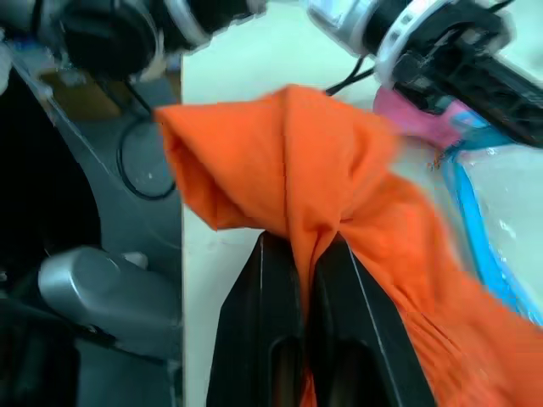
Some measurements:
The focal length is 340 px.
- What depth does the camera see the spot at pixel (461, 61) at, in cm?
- 18.1cm
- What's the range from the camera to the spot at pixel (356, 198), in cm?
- 8.4cm
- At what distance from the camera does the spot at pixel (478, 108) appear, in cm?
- 18.4cm
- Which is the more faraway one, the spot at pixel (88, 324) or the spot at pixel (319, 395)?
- the spot at pixel (88, 324)
